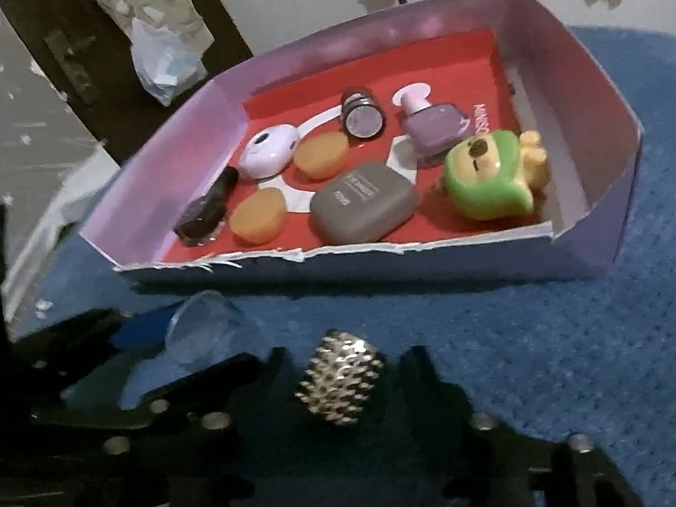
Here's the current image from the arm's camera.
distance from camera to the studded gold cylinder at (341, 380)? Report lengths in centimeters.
11.0 centimeters
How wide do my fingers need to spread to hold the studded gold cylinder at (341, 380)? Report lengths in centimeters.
2.4 centimeters
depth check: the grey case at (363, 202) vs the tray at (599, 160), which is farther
the grey case
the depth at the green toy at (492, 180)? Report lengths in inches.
4.9 inches
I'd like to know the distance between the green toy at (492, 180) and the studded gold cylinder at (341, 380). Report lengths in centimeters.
9.4 centimeters
